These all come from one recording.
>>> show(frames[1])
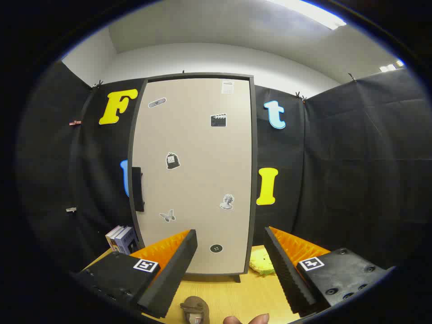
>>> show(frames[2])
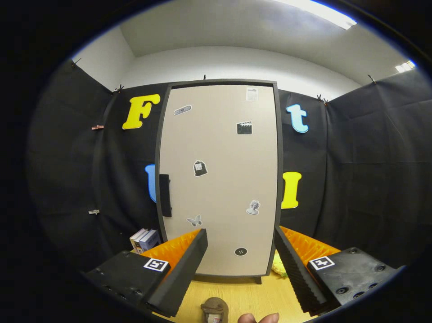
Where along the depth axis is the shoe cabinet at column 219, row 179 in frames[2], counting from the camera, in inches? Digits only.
16.7
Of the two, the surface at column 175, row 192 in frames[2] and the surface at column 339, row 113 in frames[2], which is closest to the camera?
surface at column 175, row 192 in frames[2]
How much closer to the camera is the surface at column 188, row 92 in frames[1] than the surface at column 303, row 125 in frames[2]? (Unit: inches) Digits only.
21.4
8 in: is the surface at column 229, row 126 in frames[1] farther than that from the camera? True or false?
True
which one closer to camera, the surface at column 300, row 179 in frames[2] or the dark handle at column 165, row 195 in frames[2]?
dark handle at column 165, row 195 in frames[2]
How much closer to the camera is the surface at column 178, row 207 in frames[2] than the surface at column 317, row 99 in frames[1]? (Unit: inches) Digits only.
15.9
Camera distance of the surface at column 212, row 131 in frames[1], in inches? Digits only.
16.4
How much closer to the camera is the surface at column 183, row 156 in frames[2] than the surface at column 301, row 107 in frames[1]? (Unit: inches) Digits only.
22.1
